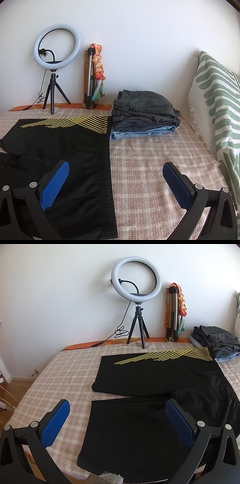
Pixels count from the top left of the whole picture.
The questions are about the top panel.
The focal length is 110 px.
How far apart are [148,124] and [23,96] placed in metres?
0.82

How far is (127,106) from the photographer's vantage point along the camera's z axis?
38.3cm

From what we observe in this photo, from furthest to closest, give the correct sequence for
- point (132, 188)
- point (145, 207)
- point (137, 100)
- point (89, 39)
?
1. point (89, 39)
2. point (137, 100)
3. point (132, 188)
4. point (145, 207)

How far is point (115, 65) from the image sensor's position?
1.729 ft

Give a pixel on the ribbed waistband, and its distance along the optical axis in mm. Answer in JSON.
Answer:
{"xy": [109, 166], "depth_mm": 269}

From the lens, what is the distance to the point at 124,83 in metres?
0.58

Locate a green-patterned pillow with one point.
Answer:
[224, 120]

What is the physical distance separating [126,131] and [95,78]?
30.4 centimetres

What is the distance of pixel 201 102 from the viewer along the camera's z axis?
1.482 ft

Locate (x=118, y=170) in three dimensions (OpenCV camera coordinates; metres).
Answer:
(-0.002, 0.130, 0.276)

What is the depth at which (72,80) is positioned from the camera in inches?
21.80

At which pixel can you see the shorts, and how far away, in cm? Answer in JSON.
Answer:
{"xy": [58, 148], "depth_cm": 30.4}

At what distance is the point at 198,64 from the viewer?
478mm

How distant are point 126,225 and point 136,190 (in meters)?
0.09

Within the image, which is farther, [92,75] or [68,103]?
[68,103]

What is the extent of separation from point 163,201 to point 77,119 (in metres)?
0.40

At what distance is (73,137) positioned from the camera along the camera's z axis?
1.148ft

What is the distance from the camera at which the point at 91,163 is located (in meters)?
0.27

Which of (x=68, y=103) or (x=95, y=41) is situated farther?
(x=68, y=103)

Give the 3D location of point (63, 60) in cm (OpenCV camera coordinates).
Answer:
(-28.7, -31.9, 48.2)
